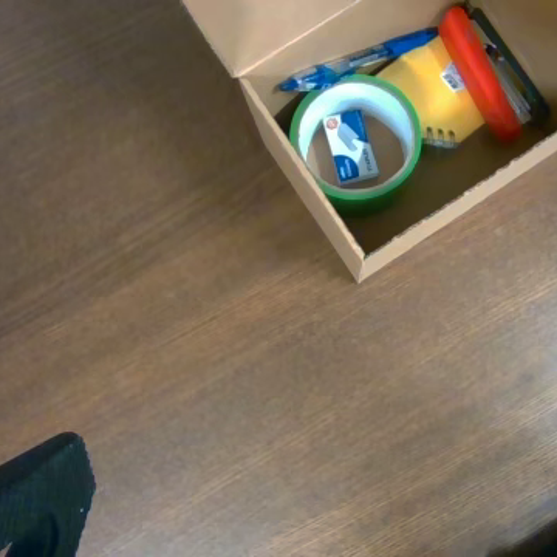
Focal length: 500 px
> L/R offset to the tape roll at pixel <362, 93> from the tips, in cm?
right 1.5 centimetres
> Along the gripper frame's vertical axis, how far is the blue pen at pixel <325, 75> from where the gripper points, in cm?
up 4.7 centimetres
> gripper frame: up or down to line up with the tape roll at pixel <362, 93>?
up
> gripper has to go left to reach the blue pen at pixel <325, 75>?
yep
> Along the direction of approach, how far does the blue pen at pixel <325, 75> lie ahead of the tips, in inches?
approximately 11.4 inches
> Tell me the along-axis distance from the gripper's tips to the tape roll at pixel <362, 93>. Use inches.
approximately 12.1 inches
